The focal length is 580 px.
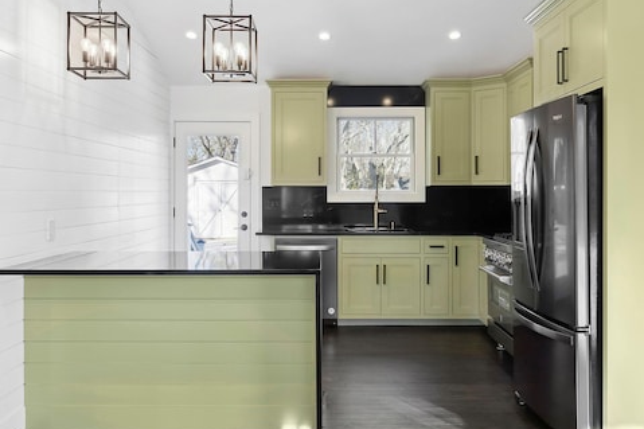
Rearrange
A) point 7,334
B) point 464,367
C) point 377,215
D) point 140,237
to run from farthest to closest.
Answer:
1. point 377,215
2. point 140,237
3. point 464,367
4. point 7,334

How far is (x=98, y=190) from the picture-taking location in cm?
420

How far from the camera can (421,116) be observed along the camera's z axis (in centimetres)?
619

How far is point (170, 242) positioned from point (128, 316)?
111 inches

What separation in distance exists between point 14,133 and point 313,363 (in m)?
2.05

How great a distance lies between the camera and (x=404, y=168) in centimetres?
629

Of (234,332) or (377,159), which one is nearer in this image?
(234,332)

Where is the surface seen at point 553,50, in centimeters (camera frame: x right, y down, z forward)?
(137, -97, 339)

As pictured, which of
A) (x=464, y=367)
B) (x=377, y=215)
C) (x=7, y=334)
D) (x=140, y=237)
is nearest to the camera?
(x=7, y=334)

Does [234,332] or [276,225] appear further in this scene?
[276,225]

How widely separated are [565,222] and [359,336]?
279 centimetres

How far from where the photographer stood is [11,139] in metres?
3.11

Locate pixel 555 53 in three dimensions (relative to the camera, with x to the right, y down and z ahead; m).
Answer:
(1.37, -0.95, 3.35)

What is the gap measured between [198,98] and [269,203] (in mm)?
1347

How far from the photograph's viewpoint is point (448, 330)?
557 cm

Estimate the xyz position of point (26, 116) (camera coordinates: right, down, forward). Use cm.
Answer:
(-165, -55, 325)

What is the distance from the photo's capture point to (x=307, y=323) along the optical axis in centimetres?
324

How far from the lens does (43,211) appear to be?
11.2ft

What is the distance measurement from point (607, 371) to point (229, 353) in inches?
77.2

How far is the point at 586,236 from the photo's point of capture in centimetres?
280

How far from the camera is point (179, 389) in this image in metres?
3.29

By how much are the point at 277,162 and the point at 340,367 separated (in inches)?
94.7
